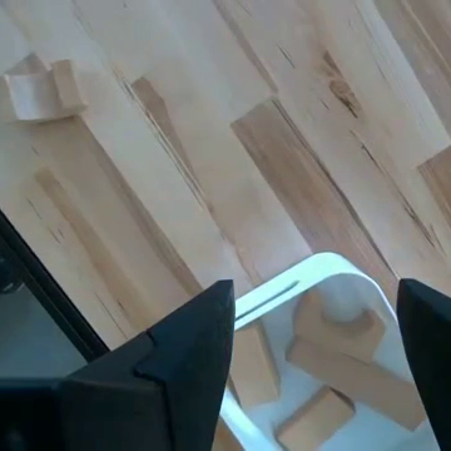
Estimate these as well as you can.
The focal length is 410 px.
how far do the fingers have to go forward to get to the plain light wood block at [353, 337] About 6.2 inches, forward only.
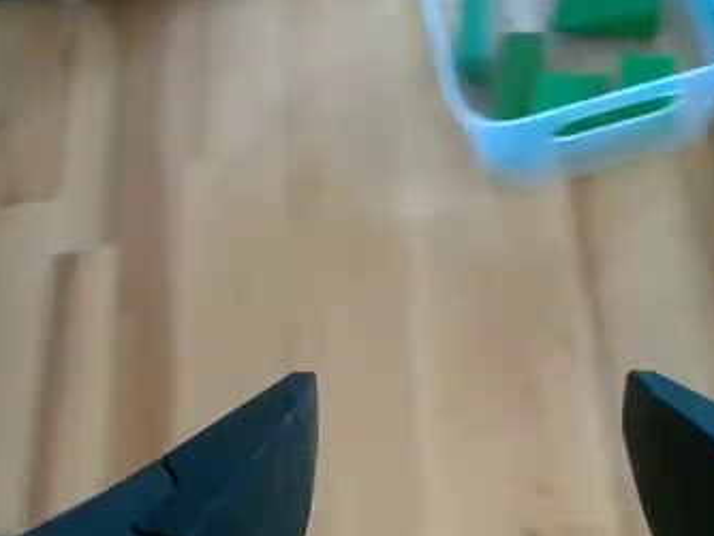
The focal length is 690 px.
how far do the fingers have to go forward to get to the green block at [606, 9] About 12.7 inches, forward only.
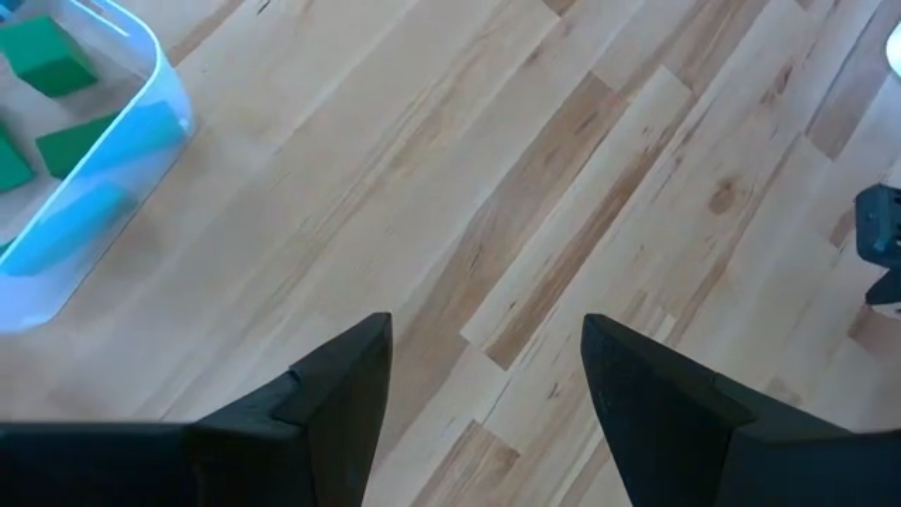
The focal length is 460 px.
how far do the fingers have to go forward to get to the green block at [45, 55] About 7.6 inches, forward only.
